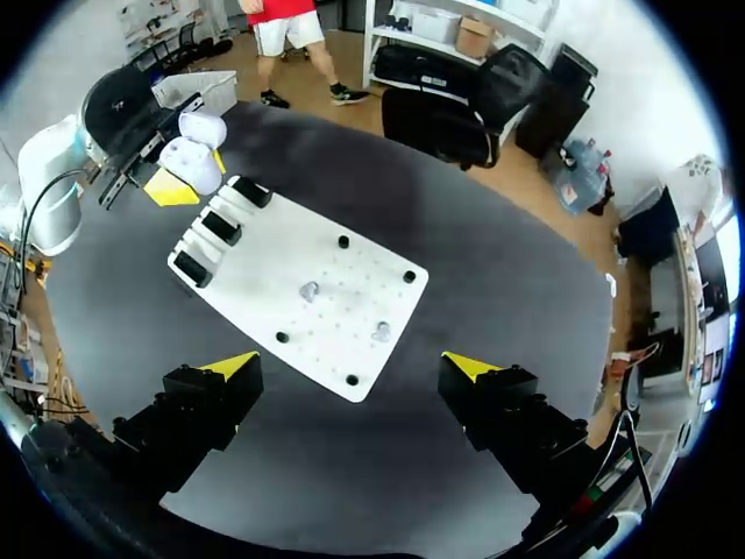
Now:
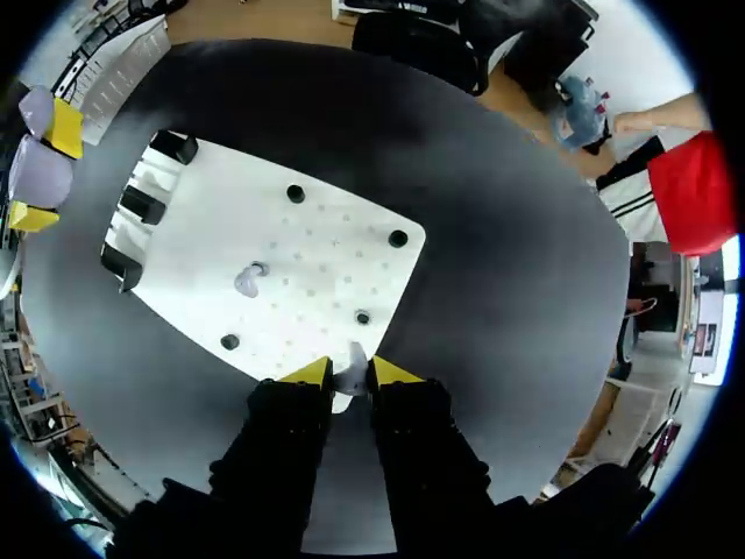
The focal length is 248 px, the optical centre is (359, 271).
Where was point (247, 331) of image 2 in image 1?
[296, 331]
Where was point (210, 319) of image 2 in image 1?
[266, 319]
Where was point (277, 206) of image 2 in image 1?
[330, 248]
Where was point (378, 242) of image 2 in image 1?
[396, 279]
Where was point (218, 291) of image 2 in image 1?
[277, 299]
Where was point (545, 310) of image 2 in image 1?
[525, 338]
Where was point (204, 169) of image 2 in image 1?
[274, 214]
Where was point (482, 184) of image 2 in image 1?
[473, 243]
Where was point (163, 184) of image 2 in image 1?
[238, 218]
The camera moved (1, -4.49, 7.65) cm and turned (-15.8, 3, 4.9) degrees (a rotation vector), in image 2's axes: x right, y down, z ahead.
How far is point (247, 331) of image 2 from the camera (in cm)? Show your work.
In image 1: (296, 331)
Lens distortion: too large to triangulate
Depth ≈ 16.7 cm
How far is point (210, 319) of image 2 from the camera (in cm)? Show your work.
In image 1: (266, 319)
Lens distortion: too large to triangulate
Depth ≈ 16.5 cm
